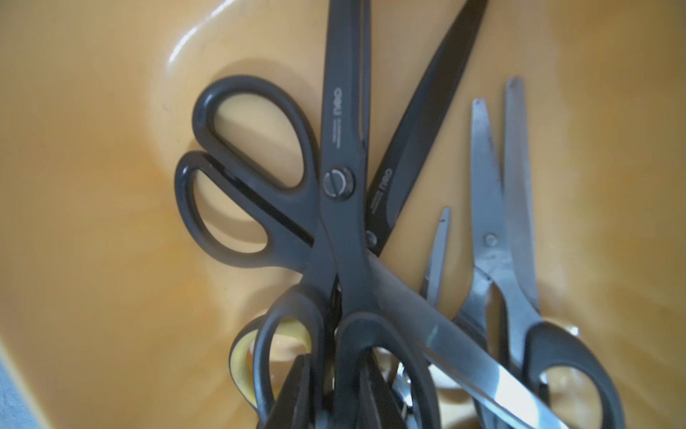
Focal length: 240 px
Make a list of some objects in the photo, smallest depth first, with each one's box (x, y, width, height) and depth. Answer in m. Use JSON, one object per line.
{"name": "black scissors", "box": [455, 78, 170, 351], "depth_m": 0.081}
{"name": "yellow plastic bin", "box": [0, 0, 686, 429], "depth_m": 0.093}
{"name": "black scissors", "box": [175, 0, 311, 422], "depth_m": 0.096}

